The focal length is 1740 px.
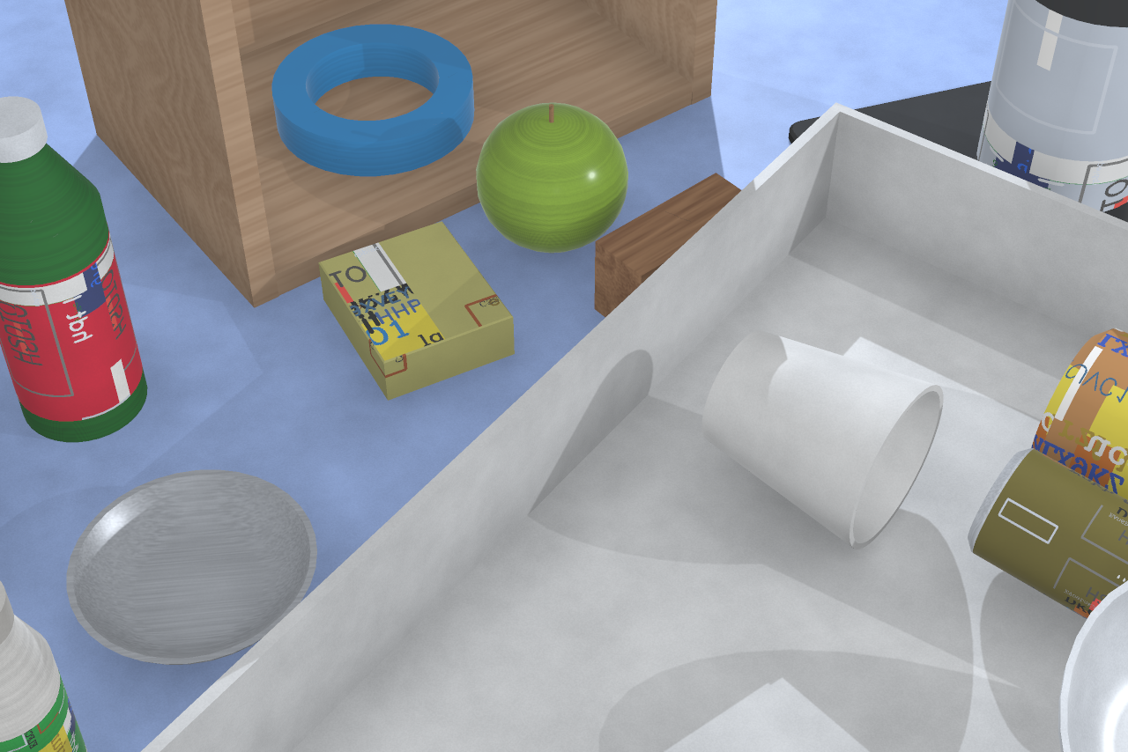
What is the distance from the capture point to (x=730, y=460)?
32.83 inches

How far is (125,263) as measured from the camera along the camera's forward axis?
0.940 meters

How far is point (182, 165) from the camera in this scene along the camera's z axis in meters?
0.910

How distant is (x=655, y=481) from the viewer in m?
0.825

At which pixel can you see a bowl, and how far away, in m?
(191, 566), 0.788 m

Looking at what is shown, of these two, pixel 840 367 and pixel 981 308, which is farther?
pixel 981 308

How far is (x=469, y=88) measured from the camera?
38.84 inches

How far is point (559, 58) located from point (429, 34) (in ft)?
0.264

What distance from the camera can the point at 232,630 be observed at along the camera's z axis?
2.499 feet

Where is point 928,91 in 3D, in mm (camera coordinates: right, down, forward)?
(220, -172, 1049)

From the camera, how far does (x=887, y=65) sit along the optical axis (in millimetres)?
1068

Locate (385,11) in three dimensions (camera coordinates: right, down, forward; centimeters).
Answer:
(-11.1, -22.8, 108.5)

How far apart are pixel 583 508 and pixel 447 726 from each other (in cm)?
13.3

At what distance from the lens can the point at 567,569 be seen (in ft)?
2.583

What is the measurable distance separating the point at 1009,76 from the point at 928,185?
0.223ft

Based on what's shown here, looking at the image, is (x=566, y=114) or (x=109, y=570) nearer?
(x=109, y=570)

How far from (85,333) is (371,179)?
0.219 m
